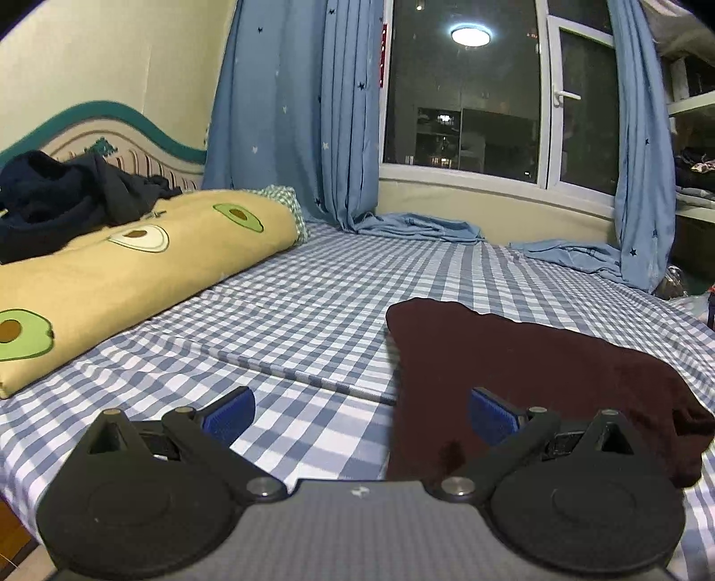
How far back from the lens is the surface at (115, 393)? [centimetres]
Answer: Estimated at 27 centimetres.
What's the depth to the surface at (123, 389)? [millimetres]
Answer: Around 276 millimetres.
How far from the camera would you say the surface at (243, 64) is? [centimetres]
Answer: I'd estimate 127 centimetres.
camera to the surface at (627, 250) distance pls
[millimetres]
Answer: Around 976 millimetres.
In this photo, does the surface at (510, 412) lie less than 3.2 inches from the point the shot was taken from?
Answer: No
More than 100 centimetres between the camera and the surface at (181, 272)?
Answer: No
